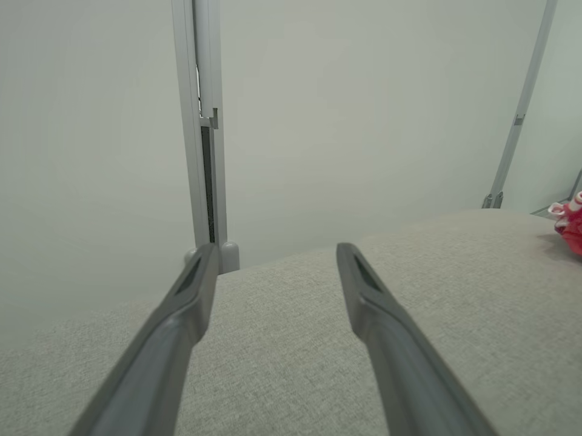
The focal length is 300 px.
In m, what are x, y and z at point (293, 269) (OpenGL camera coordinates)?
(0.002, -0.055, -0.313)

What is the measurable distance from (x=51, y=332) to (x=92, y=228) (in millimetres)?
304

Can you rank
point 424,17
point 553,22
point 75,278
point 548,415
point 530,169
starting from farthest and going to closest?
point 530,169, point 553,22, point 424,17, point 75,278, point 548,415

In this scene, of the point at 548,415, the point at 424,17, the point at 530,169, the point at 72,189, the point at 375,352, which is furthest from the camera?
the point at 530,169

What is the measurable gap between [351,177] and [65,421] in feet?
2.25

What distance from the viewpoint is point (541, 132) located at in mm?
1076

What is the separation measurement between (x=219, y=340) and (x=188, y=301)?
153mm

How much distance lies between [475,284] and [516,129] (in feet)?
3.32

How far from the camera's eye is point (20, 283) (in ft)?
1.47

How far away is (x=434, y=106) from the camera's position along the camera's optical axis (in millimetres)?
799

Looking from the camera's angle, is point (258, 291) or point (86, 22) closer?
point (258, 291)

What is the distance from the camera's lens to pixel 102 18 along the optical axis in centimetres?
39.8

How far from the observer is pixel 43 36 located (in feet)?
1.22

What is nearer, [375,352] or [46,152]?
[375,352]

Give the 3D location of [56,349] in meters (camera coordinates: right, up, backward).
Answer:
(-0.170, -0.095, -0.202)

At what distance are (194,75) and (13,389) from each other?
1.538 feet

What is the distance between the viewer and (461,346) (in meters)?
0.20

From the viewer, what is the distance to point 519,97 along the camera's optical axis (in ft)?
3.21

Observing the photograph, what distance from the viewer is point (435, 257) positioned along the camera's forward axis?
1.108 ft

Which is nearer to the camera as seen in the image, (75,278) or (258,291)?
(258,291)

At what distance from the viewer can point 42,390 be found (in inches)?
6.58

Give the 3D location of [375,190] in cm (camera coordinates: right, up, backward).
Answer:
(22.6, 7.3, -80.2)

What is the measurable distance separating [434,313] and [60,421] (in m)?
0.26
